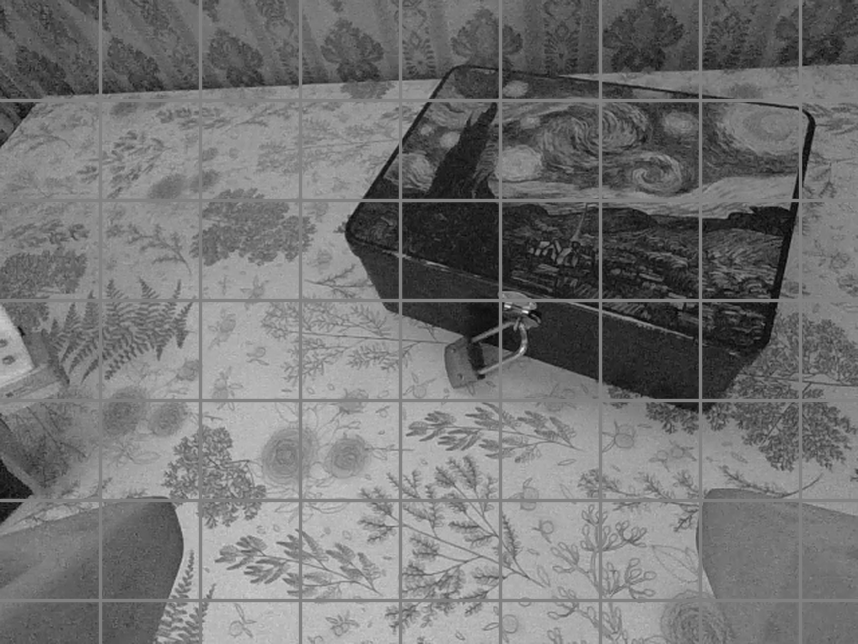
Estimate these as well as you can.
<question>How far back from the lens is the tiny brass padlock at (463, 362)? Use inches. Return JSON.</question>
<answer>{"value_in": 13.3}</answer>
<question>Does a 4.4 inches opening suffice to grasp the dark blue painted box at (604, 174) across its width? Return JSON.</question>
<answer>{"value": false}</answer>
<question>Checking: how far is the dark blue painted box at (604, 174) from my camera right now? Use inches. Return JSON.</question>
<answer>{"value_in": 12.4}</answer>
